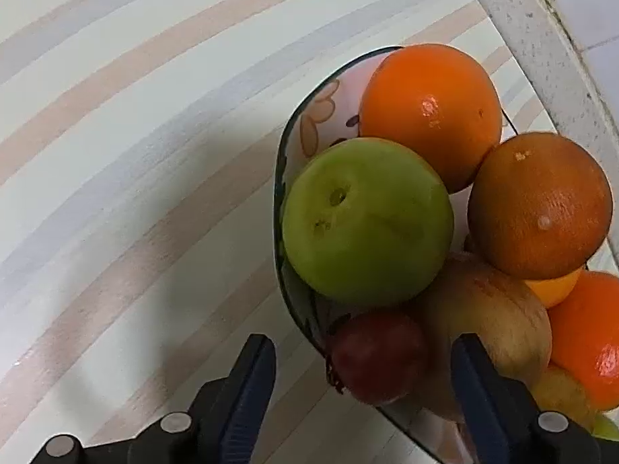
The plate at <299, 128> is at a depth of 13.9 cm.
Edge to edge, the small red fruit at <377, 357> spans 3.0 cm.
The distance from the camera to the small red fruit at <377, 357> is 12.2 cm.
